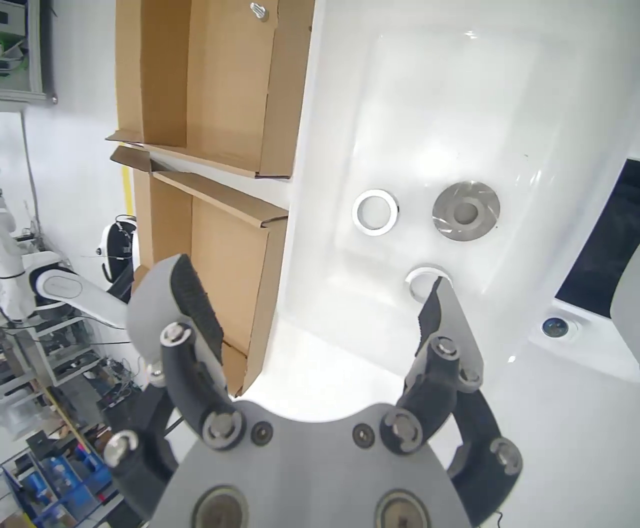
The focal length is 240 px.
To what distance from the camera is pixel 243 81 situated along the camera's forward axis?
29.3 centimetres

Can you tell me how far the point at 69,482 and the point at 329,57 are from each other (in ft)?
20.220

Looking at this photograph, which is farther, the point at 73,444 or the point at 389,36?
the point at 73,444

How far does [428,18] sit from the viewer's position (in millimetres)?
194

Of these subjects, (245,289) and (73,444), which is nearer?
(245,289)

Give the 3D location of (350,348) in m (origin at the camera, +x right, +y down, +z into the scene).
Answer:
(0.055, 0.115, 0.340)

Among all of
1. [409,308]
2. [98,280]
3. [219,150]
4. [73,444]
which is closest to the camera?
[409,308]

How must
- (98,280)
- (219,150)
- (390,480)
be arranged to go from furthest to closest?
1. (98,280)
2. (219,150)
3. (390,480)

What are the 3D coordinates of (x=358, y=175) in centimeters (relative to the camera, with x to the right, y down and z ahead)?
(5.2, -10.2, 26.3)

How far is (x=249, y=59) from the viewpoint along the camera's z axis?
0.280m

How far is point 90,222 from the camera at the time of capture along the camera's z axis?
2.204m

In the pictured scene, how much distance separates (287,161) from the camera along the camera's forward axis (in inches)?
11.11

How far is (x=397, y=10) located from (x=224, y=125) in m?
0.240

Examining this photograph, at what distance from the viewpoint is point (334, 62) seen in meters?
0.241

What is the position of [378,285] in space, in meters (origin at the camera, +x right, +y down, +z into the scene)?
(0.082, 0.022, 0.291)

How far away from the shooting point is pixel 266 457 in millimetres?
54

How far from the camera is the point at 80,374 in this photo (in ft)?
10.611

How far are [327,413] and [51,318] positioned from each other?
148.1 cm

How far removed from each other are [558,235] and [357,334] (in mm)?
236

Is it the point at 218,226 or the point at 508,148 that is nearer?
the point at 508,148

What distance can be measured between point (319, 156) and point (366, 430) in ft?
0.911

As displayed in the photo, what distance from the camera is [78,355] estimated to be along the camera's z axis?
3215 mm

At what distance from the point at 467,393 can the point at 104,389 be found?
4646mm
